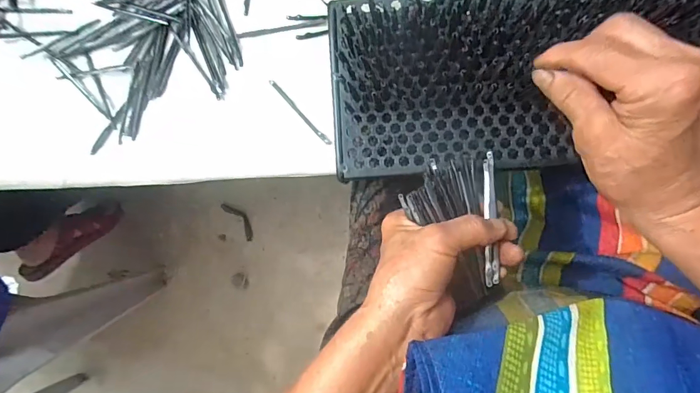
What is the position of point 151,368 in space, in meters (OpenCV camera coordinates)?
(-0.518, 0.449, 1.060)

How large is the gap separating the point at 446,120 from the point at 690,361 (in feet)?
0.68

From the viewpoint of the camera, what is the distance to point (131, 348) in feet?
3.41

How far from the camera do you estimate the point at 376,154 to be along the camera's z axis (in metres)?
0.32

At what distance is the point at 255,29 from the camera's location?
41.4 cm

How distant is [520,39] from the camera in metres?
0.31

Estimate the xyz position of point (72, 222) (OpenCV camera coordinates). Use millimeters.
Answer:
(-638, 60, 935)

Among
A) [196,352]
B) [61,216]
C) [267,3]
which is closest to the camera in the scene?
[267,3]

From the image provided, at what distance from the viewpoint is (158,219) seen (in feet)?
3.19

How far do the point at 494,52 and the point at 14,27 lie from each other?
0.49m

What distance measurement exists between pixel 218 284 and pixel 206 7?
2.428ft

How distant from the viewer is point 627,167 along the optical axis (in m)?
0.22

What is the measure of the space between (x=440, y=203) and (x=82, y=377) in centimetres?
117.8

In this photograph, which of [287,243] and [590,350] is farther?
[287,243]

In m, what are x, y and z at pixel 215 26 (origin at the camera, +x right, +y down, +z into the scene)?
(-0.137, -0.173, 0.414)

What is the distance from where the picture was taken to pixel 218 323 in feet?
3.33

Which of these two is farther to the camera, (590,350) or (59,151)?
(59,151)

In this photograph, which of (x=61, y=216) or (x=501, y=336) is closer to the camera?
(x=501, y=336)

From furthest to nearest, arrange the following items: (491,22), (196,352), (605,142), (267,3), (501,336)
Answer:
1. (196,352)
2. (267,3)
3. (491,22)
4. (605,142)
5. (501,336)

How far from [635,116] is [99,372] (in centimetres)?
128.0

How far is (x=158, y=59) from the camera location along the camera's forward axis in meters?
0.42

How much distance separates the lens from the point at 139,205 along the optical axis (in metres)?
0.96

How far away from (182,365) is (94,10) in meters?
0.90
